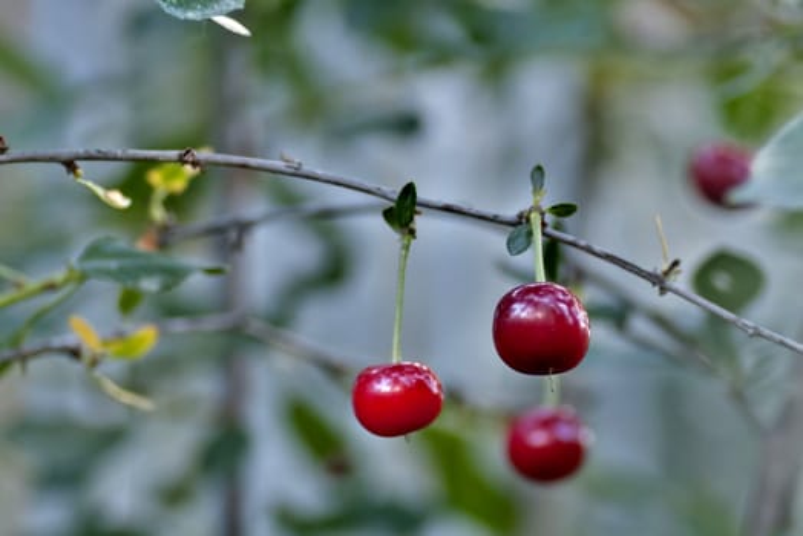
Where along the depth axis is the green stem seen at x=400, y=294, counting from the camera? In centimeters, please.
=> roughly 30.1 cm
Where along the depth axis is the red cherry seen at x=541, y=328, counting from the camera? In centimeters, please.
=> roughly 28.3 cm
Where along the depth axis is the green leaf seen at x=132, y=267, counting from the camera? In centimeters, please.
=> roughly 33.2 cm
